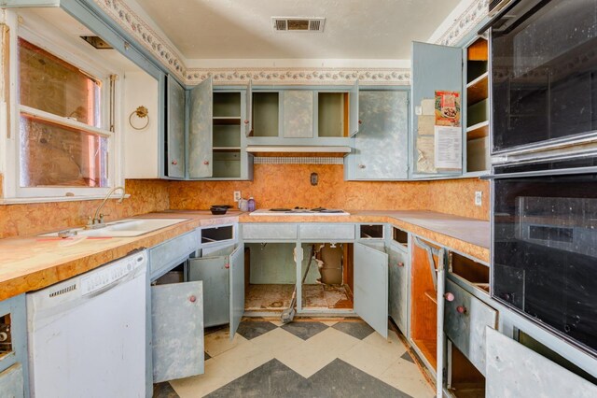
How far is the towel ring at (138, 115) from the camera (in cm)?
206.2
